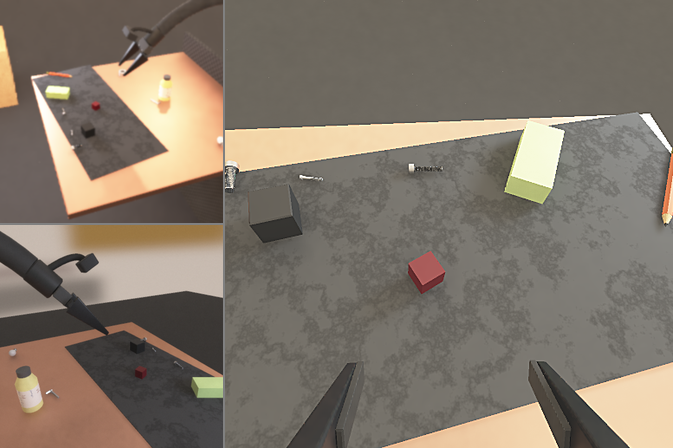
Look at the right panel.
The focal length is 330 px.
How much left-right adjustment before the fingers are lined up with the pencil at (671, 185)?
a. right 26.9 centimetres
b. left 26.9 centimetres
a. right 26.9 centimetres

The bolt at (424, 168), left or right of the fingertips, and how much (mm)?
left 10 millimetres

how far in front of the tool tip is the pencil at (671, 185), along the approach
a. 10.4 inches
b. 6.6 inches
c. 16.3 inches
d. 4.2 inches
a. 10.4 inches

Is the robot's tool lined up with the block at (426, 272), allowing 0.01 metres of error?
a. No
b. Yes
a. No

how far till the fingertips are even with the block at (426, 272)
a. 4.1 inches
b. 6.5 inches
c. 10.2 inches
b. 6.5 inches

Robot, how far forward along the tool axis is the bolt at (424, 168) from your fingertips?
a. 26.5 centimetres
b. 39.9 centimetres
a. 26.5 centimetres

